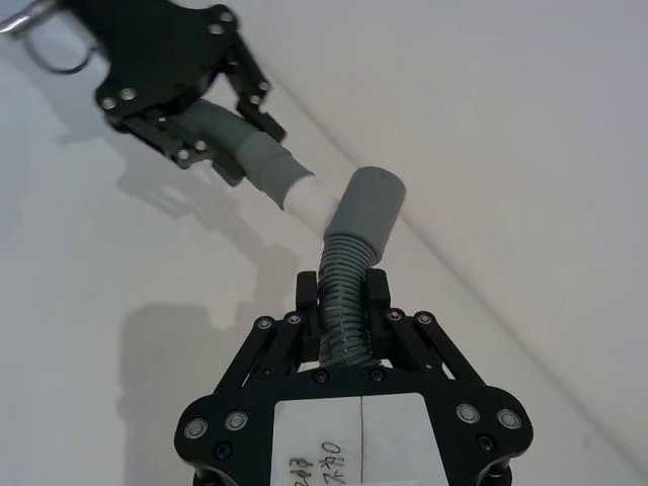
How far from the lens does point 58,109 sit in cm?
35.6

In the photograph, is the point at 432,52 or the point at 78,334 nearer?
the point at 78,334

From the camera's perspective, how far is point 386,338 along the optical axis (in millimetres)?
145

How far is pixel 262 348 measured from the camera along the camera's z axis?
5.57 inches

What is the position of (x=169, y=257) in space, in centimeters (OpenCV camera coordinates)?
(-12.1, 1.1, 30.7)

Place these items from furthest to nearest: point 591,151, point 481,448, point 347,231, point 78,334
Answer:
1. point 591,151
2. point 78,334
3. point 347,231
4. point 481,448

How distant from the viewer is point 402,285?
42.5 centimetres

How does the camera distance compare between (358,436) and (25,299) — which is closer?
(358,436)

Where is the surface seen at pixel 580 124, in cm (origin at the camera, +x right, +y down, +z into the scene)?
(22.4, -10.5, 34.6)

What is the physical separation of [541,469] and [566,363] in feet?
0.439

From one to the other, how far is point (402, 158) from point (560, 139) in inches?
6.60

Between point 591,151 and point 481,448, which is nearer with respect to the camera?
point 481,448

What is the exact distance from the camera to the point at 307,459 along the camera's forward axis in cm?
9.4

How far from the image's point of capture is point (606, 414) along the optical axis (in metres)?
0.415

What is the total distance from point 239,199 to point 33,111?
193 millimetres

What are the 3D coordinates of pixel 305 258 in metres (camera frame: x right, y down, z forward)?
(-0.019, 0.014, 0.357)

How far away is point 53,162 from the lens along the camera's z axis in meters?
0.322

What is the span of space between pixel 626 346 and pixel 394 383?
15.86 inches

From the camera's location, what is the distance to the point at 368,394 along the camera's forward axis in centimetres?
10.9

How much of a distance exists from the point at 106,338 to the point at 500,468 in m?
0.245

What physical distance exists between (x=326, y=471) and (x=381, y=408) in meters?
0.021

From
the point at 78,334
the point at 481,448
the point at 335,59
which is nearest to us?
the point at 481,448

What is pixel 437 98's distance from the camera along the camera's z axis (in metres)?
0.419
